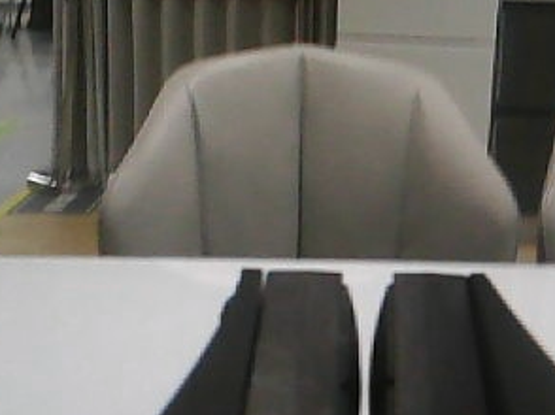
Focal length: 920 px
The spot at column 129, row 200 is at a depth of 1.040 m.
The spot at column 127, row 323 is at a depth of 0.744 m.
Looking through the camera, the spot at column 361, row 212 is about 1.149 m away.
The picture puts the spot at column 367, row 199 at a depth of 1.146 m.
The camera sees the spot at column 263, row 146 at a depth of 1.152 m.
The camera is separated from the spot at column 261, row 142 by 1.151 m.
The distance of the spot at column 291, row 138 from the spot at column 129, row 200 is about 0.233 m.
